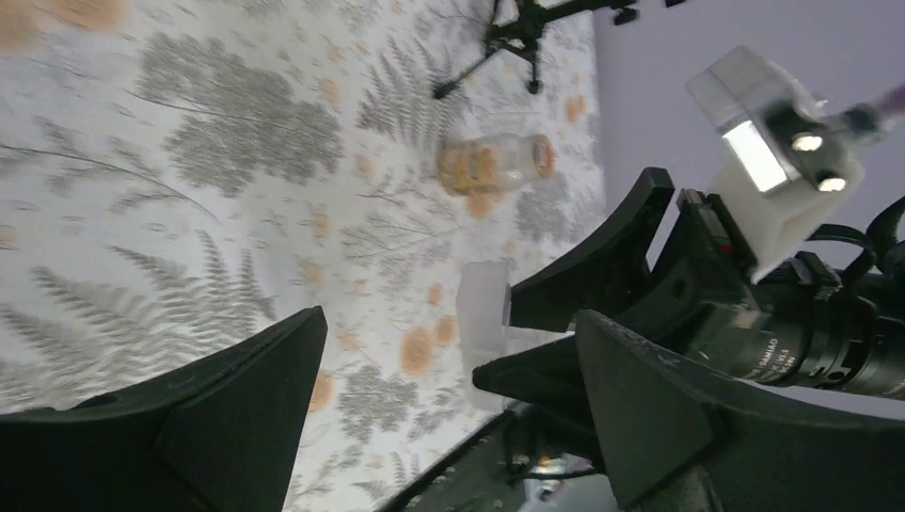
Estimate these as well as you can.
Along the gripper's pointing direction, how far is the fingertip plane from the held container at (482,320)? Looks like 1.4 in.
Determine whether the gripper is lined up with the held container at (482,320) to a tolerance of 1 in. no
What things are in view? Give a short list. Patterned tablecloth, jar, white object, robot arm, black grippers, black stand
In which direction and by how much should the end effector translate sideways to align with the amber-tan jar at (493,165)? Maybe 1.4 in right.
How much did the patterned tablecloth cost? I can't tell what the tablecloth cost from the photo.
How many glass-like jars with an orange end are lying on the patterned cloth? There is one jar like that on the cloth.
